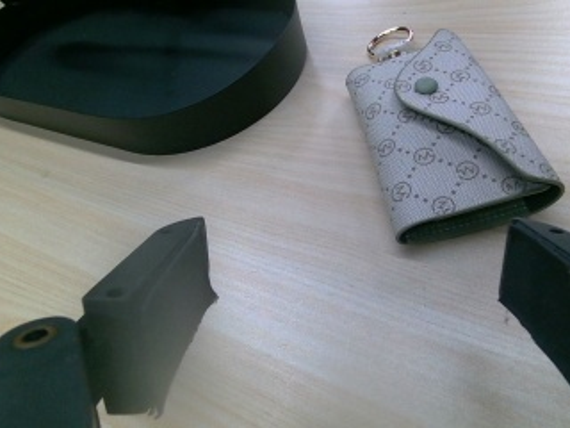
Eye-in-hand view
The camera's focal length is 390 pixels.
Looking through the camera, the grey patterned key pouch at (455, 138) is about 6.1 inches away.
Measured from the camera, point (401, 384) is 5.2 inches away.
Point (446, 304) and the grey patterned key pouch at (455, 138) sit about 2.7 inches from each other.
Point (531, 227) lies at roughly 3.3 inches from the camera.
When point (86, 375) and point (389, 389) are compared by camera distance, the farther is point (389, 389).
